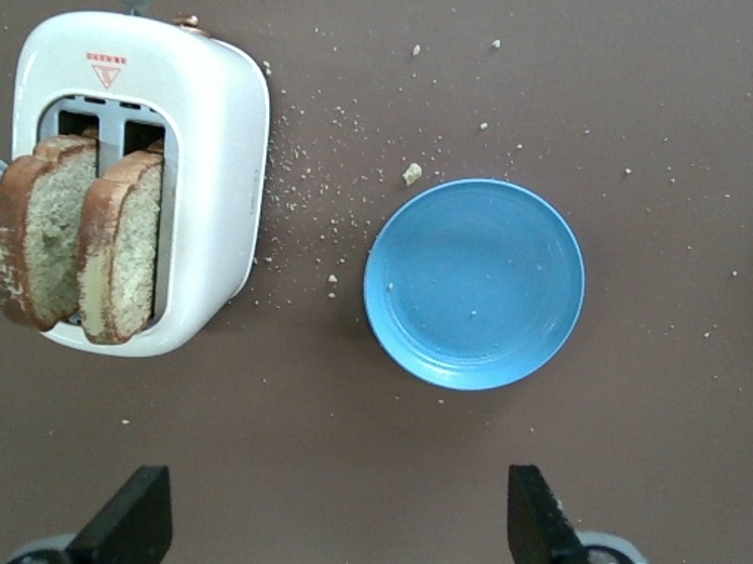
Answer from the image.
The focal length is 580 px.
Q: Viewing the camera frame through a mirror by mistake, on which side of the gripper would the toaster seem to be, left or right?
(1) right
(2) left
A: 1
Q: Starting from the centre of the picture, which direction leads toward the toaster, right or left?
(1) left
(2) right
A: 1
